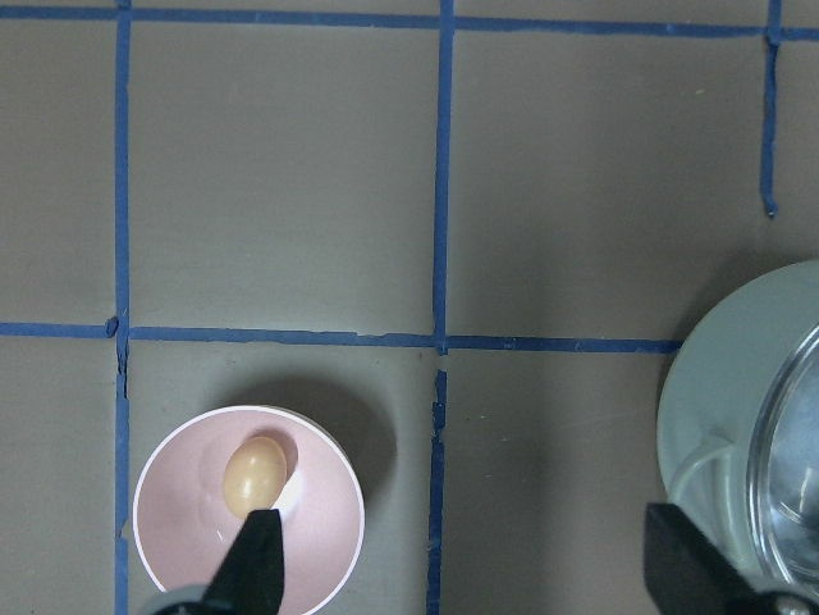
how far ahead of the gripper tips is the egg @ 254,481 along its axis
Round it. Roughly 25 centimeters ahead of the tips.
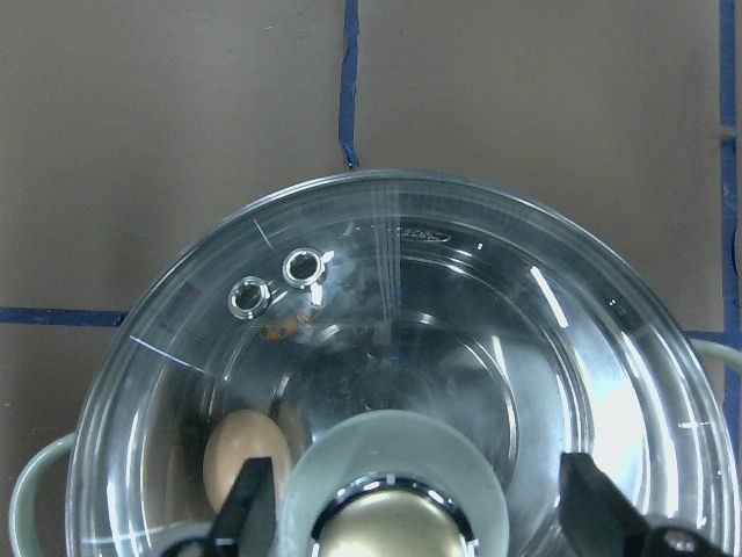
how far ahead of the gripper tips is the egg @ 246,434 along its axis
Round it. Roughly 10 centimeters ahead of the tips.
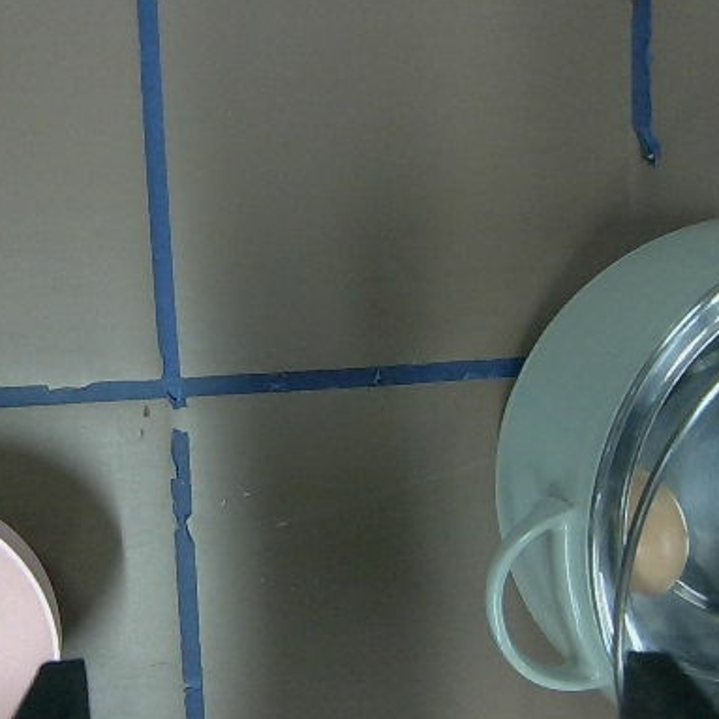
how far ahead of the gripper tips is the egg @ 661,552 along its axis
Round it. Roughly 23 centimeters ahead of the tips.
